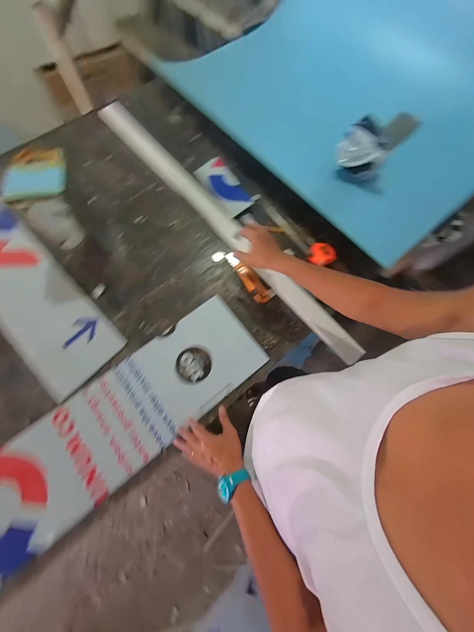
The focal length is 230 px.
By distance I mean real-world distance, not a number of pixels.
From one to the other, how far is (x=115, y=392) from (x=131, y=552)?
4.018 ft

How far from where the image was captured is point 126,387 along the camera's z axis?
597 mm

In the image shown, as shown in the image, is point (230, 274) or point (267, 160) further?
point (267, 160)

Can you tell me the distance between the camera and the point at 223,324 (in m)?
0.642

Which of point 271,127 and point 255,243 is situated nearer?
point 255,243

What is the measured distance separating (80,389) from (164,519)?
1.118m

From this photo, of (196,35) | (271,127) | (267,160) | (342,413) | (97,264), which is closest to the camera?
(342,413)

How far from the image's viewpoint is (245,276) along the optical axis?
67.4 centimetres

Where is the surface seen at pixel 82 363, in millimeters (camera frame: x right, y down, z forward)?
(-422, 130, 617)

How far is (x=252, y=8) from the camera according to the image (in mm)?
1109

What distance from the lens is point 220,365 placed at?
615 millimetres

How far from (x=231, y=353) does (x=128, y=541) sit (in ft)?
4.447

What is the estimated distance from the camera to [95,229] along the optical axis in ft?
2.111

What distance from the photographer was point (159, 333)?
64.4cm

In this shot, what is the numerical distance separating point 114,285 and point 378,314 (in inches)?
27.68

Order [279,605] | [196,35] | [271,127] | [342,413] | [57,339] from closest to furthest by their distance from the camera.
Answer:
[342,413] < [279,605] < [57,339] < [271,127] < [196,35]

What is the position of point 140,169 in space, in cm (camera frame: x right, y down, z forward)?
(-39.8, -59.9, 92.4)

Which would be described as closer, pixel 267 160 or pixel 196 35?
pixel 267 160

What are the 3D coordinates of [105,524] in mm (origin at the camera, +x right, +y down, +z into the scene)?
(-702, 1115, 1202)

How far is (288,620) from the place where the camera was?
0.285m

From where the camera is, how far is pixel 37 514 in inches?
20.47

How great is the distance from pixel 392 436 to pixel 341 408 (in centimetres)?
6.9

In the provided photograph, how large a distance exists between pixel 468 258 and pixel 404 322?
157.3 centimetres
